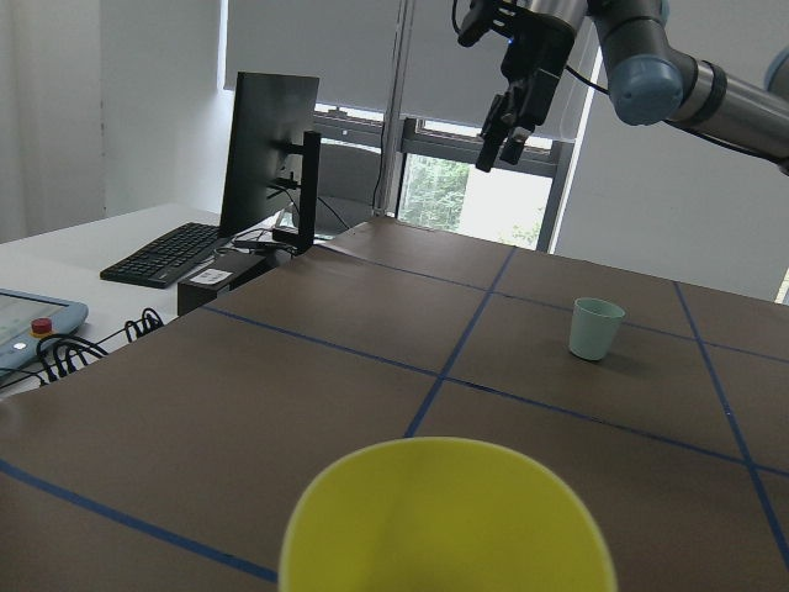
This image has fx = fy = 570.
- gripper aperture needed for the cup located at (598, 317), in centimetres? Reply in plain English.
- 6.8 cm
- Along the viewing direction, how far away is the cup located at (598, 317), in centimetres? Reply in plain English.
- Maybe 88.1 cm.
